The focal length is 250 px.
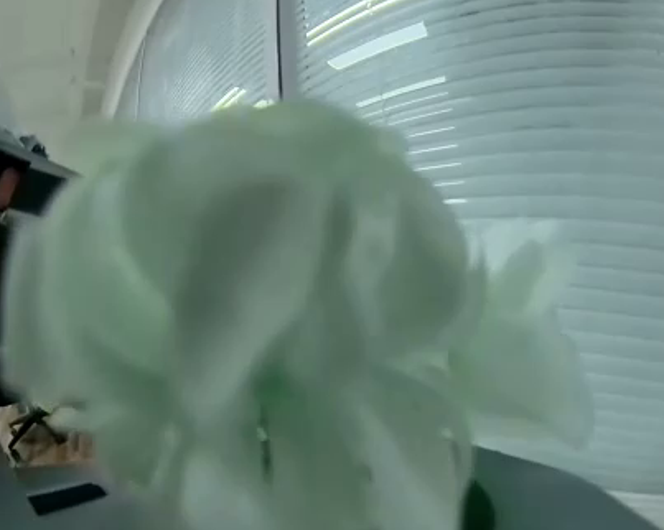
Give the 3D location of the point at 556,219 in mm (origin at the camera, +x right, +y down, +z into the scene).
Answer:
(216, -52, 194)

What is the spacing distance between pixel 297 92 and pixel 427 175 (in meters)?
0.271

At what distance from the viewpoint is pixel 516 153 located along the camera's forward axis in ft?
0.695

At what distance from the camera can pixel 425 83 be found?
261mm

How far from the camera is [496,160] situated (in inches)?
8.89

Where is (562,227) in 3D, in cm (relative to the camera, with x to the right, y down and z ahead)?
(22.2, -4.4, 19.0)

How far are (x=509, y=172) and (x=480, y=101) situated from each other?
0.281 ft

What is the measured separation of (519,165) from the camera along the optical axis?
21.1 cm

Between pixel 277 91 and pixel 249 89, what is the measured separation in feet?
0.344

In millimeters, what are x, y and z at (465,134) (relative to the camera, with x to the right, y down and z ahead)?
(143, -147, 243)

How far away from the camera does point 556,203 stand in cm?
19.2

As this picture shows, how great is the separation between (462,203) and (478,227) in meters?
0.034

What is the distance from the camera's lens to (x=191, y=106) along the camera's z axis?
610 mm

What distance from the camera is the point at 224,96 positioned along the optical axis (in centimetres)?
49.5

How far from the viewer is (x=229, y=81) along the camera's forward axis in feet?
1.575

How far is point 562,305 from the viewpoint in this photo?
192 mm
